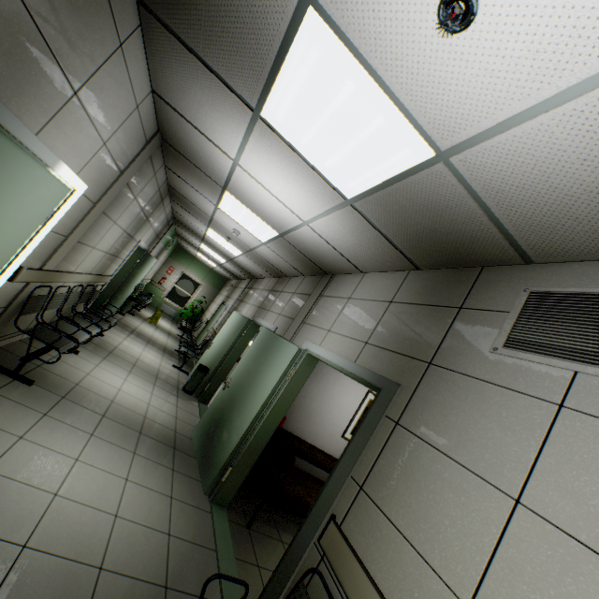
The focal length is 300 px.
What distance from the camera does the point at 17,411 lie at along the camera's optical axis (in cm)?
294

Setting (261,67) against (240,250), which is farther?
(240,250)

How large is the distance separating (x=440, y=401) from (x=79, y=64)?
10.5 ft

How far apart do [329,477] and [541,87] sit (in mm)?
2535

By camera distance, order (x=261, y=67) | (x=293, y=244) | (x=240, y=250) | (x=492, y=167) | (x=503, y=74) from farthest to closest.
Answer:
(x=240, y=250) → (x=293, y=244) → (x=261, y=67) → (x=492, y=167) → (x=503, y=74)

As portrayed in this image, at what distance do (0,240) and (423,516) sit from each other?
3546 mm

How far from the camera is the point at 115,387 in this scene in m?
4.69

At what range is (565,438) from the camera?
1.34 metres

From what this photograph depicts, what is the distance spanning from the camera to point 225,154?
10.5ft

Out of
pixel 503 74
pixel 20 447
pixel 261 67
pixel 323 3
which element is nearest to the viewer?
pixel 503 74

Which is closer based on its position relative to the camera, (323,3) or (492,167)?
(323,3)

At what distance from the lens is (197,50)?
6.73 ft

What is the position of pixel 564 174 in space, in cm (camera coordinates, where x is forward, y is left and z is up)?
(137, -121, 57)

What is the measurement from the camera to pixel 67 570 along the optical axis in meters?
1.93

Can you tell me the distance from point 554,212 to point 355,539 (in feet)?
7.16

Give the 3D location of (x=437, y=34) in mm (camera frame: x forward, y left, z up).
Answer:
(1113, -513, 986)

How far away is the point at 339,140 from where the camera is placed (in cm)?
202

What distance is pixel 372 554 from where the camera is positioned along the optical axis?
5.59 feet

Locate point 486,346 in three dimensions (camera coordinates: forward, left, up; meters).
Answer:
(1.91, -1.19, -0.30)

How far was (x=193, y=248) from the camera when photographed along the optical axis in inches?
488

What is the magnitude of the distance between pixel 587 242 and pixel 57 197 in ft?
12.9

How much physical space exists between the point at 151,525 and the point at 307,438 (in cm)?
250
